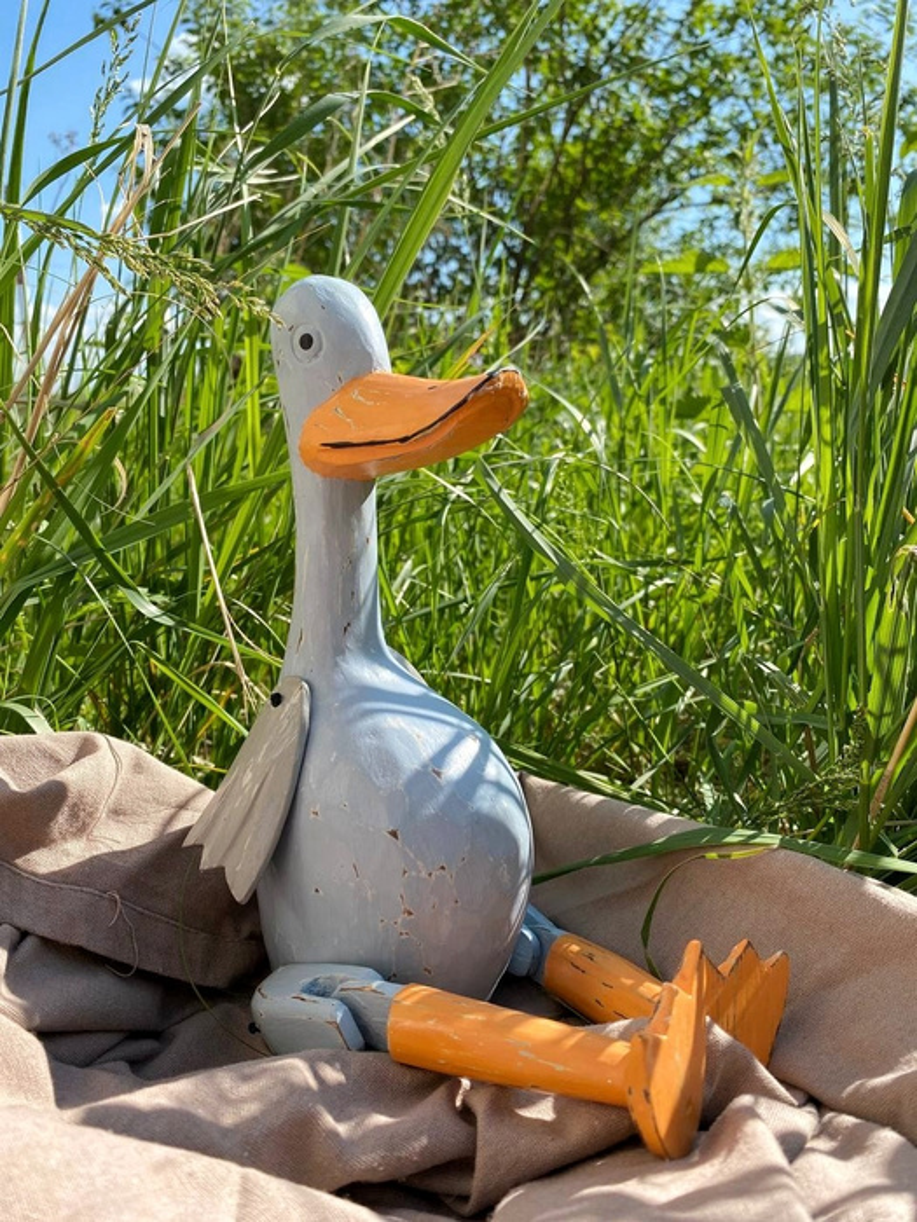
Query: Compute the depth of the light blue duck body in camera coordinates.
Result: 30.2in
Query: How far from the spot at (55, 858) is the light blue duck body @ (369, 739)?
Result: 5.3in
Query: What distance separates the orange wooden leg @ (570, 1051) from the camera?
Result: 27.2in
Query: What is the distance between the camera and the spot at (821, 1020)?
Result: 30.2in
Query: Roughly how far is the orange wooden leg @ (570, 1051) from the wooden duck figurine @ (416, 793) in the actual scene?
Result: 4.5in
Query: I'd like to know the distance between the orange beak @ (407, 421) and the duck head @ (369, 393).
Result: 1.2in
